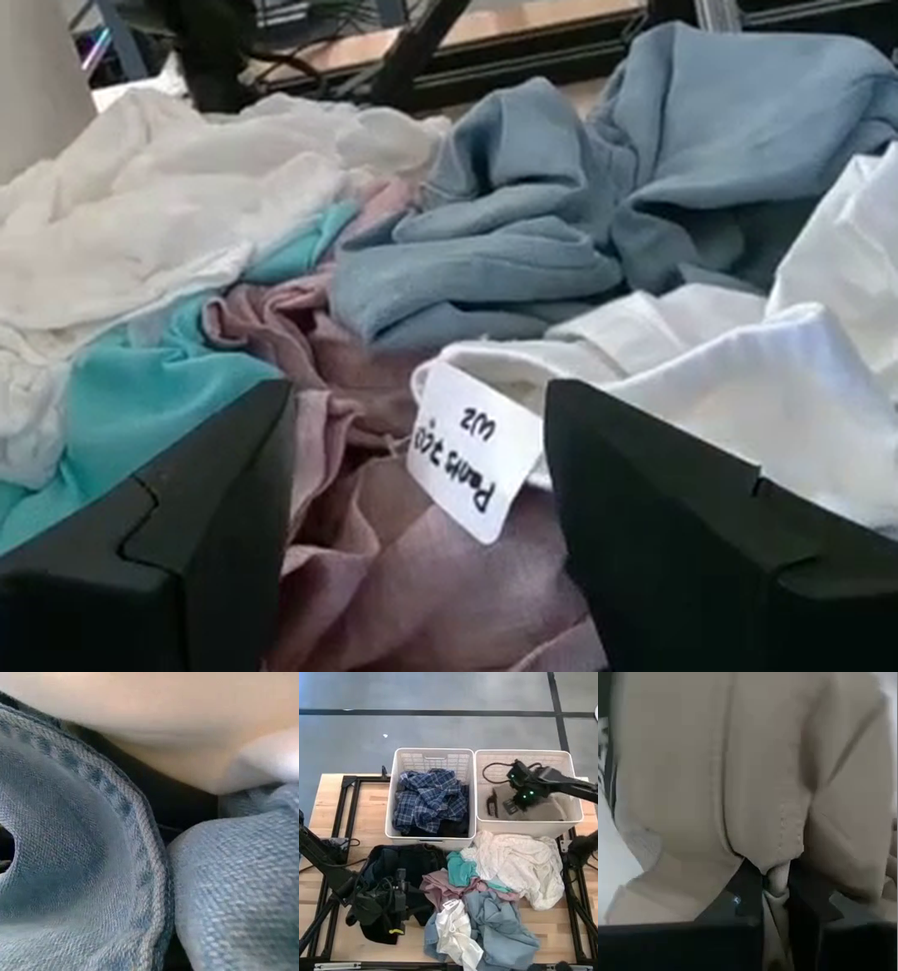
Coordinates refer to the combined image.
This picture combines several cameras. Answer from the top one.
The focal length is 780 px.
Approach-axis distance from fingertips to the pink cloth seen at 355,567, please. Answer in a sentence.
Moving straight along its axis, the tool tip reaches the level of the pink cloth seen at 355,567 after 7.0 centimeters.
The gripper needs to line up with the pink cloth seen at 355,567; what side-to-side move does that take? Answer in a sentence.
For the fingers to line up with the pink cloth seen at 355,567, the hand should shift 1.2 centimeters to the left.
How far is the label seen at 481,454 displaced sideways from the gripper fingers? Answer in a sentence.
Centering the tool tip on the label seen at 481,454 calls for a sideways translation of 2.0 centimeters to the right.
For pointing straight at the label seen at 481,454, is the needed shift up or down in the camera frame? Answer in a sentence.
Aiming the end effector at the label seen at 481,454 requires, in the camera image, a move down.
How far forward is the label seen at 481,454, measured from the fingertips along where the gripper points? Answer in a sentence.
Along the tool axis, the label seen at 481,454 sits beyond the tool tip by 7.4 centimeters.
